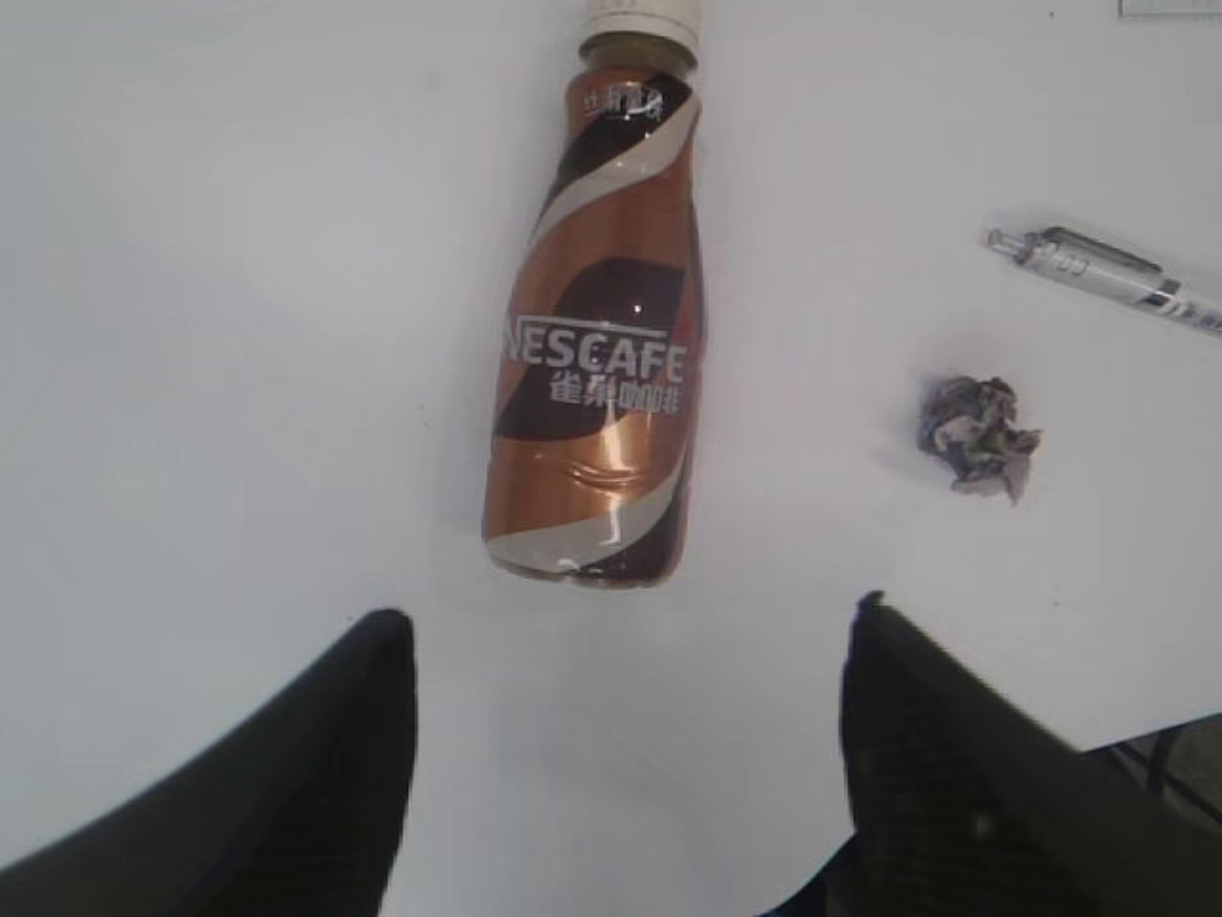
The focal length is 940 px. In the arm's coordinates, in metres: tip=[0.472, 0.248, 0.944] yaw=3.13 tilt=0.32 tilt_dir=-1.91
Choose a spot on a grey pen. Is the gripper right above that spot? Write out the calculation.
Grey pen: at (1058, 253)
Spot straight below the gripper: (572, 520)
Error right in the picture ≈ 0.158 m
Error up in the picture ≈ 0.077 m
Picture right, in the arm's axes = (cos(yaw), sin(yaw)) = (cos(3.13), sin(3.13)) = (-1.000, 0.012)
Picture up, in the arm's axes = (-sin(yaw), cos(yaw)) = (-0.012, -1.000)
Move = error right × picture right + error up × picture up = 0.158 × (-1.000, 0.012) + 0.077 × (-0.012, -1.000) = (-0.159, -0.075) m
Goal = tip + move = (0.472, 0.248) + (-0.159, -0.075) = (0.313, 0.173) m
Length of the move = √((-0.159)² + (-0.075)²) = 0.176 m
Lined up (within 0.02 m)? 0.176 ≥ 0.02, so no
